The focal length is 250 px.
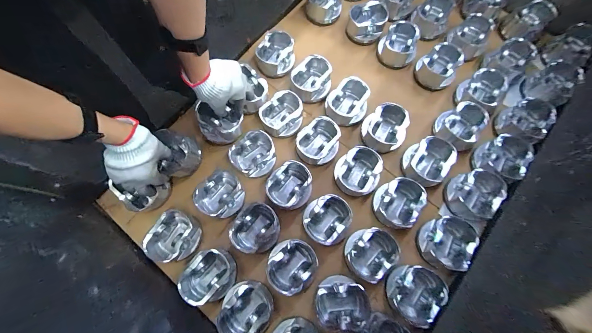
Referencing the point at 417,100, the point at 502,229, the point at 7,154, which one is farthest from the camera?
the point at 417,100

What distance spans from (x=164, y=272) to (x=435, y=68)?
2.476 ft

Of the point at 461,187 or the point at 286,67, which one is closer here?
the point at 461,187

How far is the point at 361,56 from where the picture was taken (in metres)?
0.679

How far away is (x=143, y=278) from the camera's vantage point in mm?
484

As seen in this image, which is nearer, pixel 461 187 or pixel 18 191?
pixel 18 191

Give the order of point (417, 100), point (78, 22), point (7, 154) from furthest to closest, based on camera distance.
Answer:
1. point (417, 100)
2. point (78, 22)
3. point (7, 154)

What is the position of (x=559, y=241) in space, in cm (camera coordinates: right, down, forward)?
(44.0, 12.5, 42.3)

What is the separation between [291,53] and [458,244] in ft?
1.796

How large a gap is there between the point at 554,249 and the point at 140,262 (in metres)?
0.755

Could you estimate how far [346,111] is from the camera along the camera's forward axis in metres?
0.589

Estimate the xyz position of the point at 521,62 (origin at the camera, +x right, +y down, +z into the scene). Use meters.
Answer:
(0.535, -0.246, 0.600)

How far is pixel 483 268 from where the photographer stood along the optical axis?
1.897 feet

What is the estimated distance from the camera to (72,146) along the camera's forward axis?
46.0 cm

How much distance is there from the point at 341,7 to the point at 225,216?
24.64 inches

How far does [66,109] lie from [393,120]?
22.54 inches

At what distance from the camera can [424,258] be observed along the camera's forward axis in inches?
19.62

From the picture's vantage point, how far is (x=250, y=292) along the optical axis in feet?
1.583

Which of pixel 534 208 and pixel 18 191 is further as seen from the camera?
pixel 534 208

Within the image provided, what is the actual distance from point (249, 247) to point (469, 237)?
0.428 metres

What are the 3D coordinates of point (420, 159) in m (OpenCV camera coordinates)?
(0.260, -0.015, 0.529)

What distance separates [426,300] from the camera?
446 millimetres

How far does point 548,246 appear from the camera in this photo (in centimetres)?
44.3
